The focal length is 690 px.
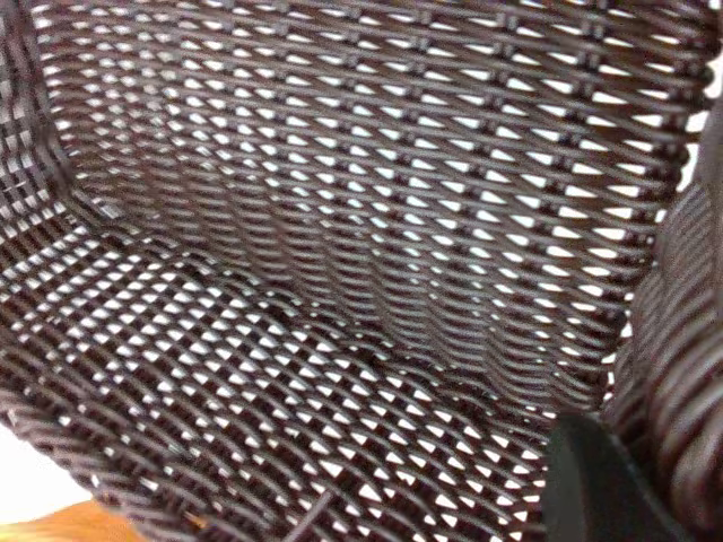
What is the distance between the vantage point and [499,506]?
0.22m

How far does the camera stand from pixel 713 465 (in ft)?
0.32

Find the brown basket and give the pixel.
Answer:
(170, 469)

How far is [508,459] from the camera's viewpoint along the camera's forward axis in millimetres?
238
